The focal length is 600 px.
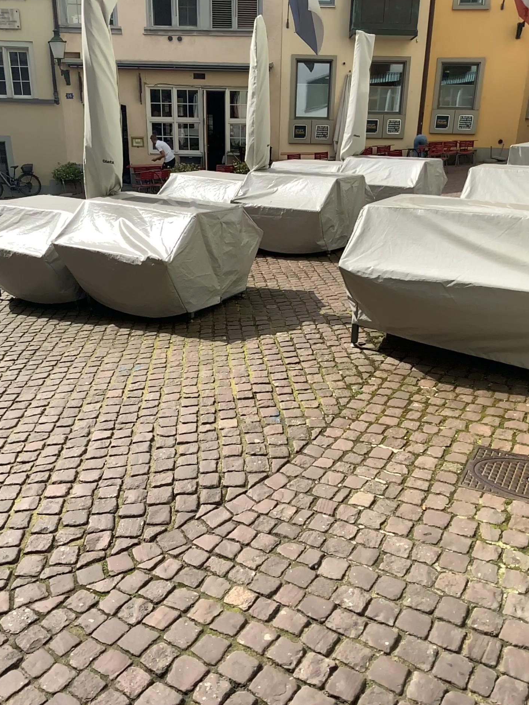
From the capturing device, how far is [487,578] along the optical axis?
1.98 m

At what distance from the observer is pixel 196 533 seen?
2.33 m

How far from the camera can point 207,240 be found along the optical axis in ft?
15.8

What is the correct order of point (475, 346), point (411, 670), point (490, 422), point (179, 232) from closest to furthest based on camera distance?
point (411, 670) → point (490, 422) → point (475, 346) → point (179, 232)

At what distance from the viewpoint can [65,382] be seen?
3808mm

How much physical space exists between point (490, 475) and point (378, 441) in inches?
21.3

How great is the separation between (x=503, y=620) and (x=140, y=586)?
1.18 meters

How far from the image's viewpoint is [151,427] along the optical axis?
3.13 meters

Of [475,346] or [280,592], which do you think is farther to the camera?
[475,346]

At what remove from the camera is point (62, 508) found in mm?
2504

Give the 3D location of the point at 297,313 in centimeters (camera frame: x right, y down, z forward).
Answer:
(27, -32, 485)

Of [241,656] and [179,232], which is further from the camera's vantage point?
[179,232]

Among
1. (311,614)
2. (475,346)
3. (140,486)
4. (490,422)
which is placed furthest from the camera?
(475,346)

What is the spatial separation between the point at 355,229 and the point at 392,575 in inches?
91.0

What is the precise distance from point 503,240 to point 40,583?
2878 mm

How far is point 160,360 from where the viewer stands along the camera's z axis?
160 inches

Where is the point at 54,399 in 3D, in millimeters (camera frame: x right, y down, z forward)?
(-1264, 283, 3574)

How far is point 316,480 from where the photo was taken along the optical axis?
261 cm

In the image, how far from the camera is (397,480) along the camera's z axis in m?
2.56

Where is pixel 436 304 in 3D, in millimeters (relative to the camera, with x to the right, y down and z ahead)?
(982, -273, 3391)

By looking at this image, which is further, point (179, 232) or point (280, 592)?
point (179, 232)

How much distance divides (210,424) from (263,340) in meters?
1.27

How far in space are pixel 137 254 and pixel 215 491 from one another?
2.56 meters
